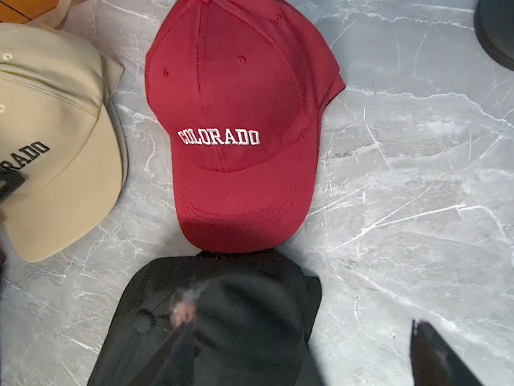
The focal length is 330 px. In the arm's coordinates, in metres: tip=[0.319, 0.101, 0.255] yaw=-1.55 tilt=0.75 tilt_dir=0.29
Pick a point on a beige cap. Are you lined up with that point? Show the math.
Beige cap: pixel (6, 103)
Going straight down, the gripper lands at: (364, 273)
Offset right in the picture ~ -0.364 m
Offset up in the picture ~ 0.159 m
Picture right, in the arm's axes = (cos(yaw), sin(yaw)) = (cos(-1.55), sin(-1.55)) = (0.021, -1.000)
Picture up, in the arm's axes = (-sin(yaw), cos(yaw)) = (1.000, 0.021)
Move = offset right * picture right + offset up * picture up = -0.364 * (0.021, -1.000) + 0.159 * (1.000, 0.021) = (0.151, 0.367) m
Target = tip + move = (0.319, 0.101) + (0.151, 0.367) = (0.470, 0.468) m
Distance to move = sqrt(0.151**2 + 0.367**2) = 0.397 m
Lined up (within 0.02 m)? 0.397 >= 0.02, so no
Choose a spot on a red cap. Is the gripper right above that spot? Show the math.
Red cap: pixel (241, 76)
Going straight down, the gripper lands at: (364, 273)
Offset right in the picture ~ -0.090 m
Offset up in the picture ~ 0.154 m
Picture right, in the arm's axes = (cos(yaw), sin(yaw)) = (cos(-1.55), sin(-1.55)) = (0.021, -1.000)
Picture up, in the arm's axes = (-sin(yaw), cos(yaw)) = (1.000, 0.021)
Move = offset right * picture right + offset up * picture up = -0.090 * (0.021, -1.000) + 0.154 * (1.000, 0.021) = (0.152, 0.093) m
Target = tip + move = (0.319, 0.101) + (0.152, 0.093) = (0.471, 0.194) m
Distance to move = sqrt(0.152**2 + 0.093**2) = 0.178 m
Lined up (within 0.02 m)? 0.178 >= 0.02, so no
